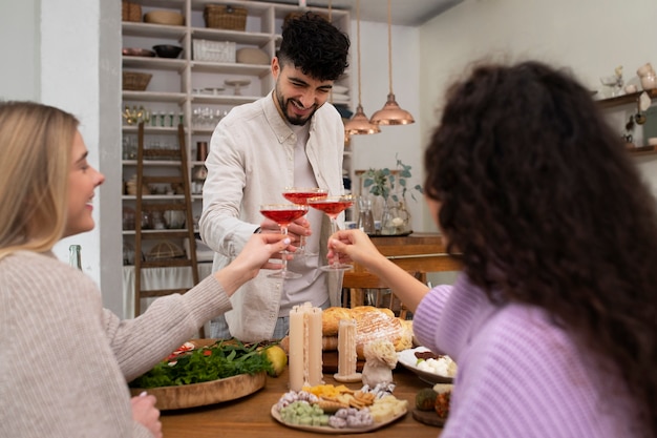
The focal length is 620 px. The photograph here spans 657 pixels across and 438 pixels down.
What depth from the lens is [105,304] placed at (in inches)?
127

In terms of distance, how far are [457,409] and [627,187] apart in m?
0.38

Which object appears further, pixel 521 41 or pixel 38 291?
pixel 521 41

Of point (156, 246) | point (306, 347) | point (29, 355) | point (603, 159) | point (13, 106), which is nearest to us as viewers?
point (603, 159)

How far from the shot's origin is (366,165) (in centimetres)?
788

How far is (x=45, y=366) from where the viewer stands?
3.48ft

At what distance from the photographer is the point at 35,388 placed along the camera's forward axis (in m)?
1.06

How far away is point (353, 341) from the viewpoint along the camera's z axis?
1658mm

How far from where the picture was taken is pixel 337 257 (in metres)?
1.90

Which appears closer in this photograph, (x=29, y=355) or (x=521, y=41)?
(x=29, y=355)

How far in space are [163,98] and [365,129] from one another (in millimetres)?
2414

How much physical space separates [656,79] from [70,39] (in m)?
4.22

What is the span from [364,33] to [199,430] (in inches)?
284

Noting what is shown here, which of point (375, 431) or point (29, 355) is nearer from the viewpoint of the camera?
point (29, 355)

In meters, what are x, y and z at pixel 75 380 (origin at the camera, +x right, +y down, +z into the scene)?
(-0.44, 0.28, 1.08)

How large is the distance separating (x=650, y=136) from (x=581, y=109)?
15.5ft

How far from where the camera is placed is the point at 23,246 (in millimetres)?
1182

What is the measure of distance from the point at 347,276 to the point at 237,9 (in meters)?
5.11

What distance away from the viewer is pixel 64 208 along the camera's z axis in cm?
122

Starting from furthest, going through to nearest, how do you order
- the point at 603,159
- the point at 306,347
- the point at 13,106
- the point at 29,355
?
the point at 306,347 > the point at 13,106 > the point at 29,355 > the point at 603,159

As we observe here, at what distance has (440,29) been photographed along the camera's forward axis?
25.9 feet

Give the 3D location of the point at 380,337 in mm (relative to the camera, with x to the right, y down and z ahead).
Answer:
(150, 342, 1802)

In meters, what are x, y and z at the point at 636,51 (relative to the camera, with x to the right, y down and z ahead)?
(2.55, -1.38, 5.17)
